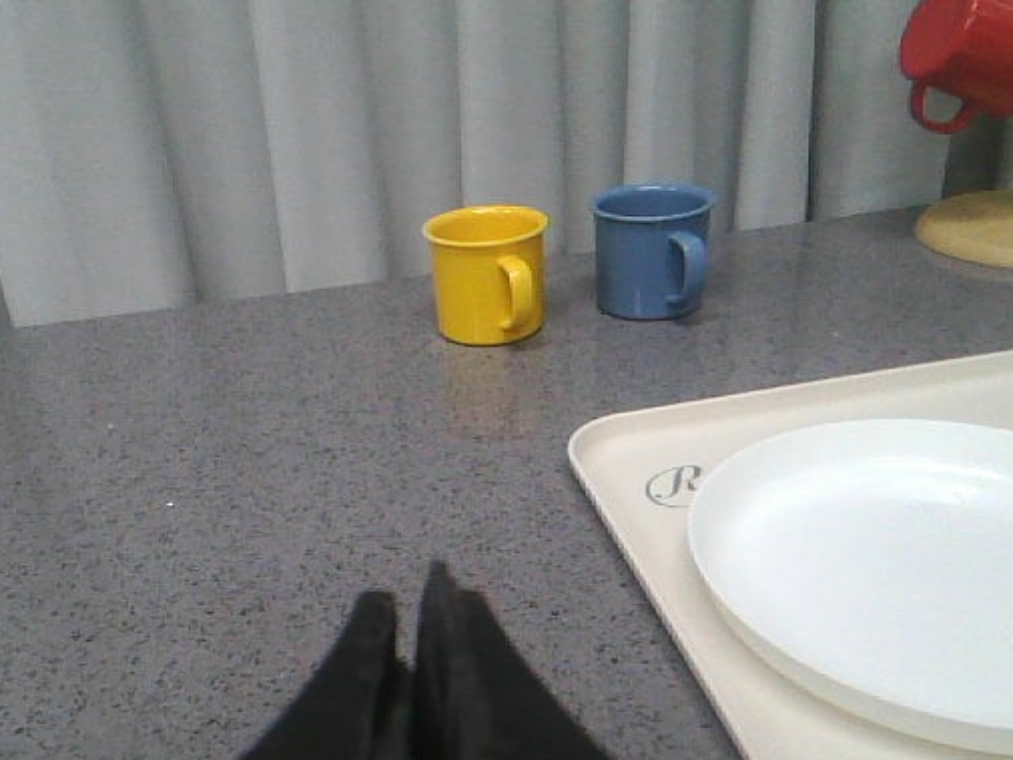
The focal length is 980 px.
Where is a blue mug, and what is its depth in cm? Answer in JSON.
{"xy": [652, 225], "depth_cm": 58.6}
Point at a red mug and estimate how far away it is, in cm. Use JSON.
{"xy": [987, 51], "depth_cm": 58.1}
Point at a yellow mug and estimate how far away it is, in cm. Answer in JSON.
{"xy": [488, 249], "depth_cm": 57.2}
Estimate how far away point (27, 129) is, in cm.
64.7
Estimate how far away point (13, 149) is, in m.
0.651
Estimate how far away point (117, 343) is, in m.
0.666
